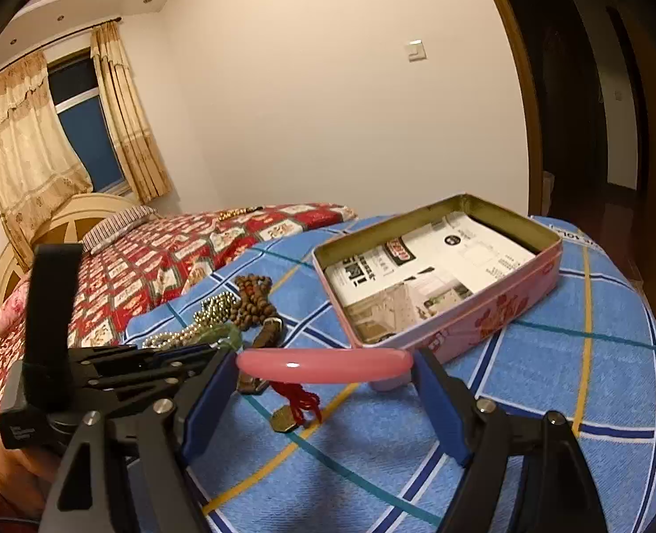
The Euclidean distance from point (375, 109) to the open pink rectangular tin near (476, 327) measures 127.9 cm.
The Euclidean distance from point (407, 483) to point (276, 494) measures 7.4 cm.
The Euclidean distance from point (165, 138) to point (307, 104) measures 136.1 cm.
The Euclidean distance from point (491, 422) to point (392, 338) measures 8.6 cm.
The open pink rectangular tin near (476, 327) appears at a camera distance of 15.9 cm.
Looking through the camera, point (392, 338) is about 14.4 cm away.
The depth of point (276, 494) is 11.1 cm.
